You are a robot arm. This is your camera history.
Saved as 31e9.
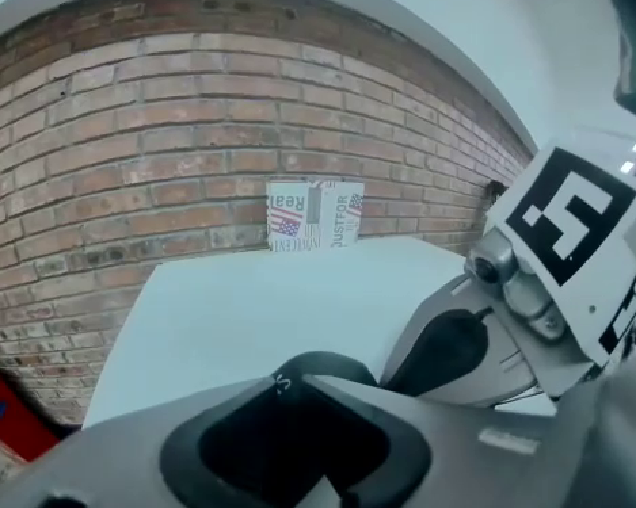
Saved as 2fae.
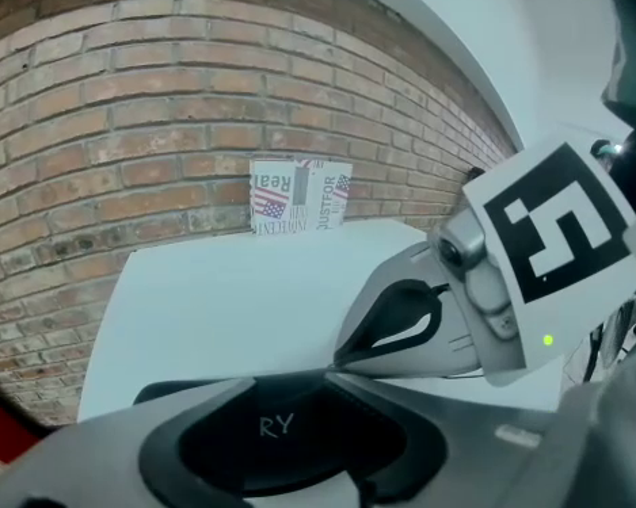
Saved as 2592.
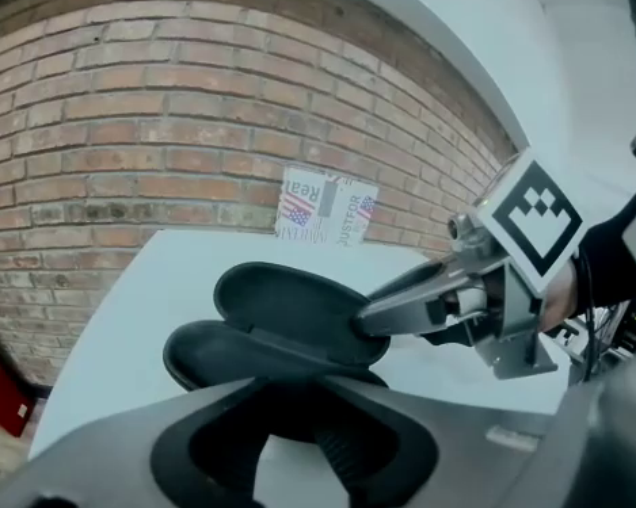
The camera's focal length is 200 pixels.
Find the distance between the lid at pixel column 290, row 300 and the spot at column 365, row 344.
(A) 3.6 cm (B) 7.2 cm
B
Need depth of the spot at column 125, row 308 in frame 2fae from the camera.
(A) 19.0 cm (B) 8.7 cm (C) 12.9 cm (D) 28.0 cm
A
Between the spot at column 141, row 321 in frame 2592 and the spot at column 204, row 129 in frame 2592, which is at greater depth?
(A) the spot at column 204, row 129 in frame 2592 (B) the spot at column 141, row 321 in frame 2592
A
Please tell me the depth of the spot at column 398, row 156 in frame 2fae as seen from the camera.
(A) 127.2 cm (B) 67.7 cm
B
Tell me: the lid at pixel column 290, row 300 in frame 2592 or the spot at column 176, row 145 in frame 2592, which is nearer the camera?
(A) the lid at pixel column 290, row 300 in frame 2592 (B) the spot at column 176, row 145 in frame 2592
A
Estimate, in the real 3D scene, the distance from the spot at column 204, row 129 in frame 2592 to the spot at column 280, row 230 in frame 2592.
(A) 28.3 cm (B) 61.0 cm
A
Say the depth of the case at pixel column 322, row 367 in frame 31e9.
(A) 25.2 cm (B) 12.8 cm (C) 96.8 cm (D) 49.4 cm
B
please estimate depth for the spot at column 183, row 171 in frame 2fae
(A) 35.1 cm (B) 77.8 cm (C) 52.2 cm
A
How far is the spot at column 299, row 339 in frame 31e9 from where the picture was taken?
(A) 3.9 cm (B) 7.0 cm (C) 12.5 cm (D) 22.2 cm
D
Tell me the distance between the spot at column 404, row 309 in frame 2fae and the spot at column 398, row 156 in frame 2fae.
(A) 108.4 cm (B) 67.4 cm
B
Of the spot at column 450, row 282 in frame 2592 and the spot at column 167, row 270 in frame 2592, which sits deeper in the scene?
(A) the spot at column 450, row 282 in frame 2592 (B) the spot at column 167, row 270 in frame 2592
B
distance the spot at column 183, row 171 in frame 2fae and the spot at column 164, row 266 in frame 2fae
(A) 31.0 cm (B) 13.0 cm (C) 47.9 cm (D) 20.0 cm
D
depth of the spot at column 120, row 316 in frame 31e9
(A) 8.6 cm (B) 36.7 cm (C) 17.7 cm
B
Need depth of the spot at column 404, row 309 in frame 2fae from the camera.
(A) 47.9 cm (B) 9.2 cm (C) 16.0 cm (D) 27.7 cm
C
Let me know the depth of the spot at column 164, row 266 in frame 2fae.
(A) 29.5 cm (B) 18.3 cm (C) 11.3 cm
A
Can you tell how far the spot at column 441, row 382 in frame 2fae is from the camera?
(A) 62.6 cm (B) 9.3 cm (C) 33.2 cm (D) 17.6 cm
D
